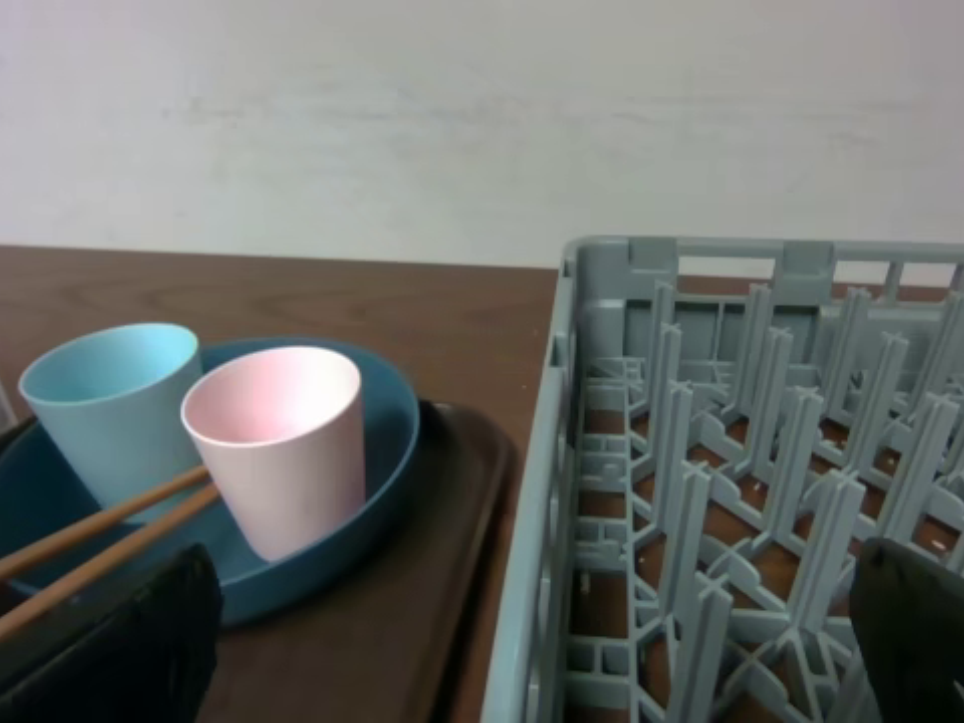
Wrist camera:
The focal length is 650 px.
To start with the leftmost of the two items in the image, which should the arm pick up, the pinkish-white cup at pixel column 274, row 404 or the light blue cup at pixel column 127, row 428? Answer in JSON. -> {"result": "the light blue cup"}
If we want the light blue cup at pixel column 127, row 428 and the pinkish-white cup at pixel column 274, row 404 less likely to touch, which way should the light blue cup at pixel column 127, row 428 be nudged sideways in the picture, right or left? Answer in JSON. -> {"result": "left"}
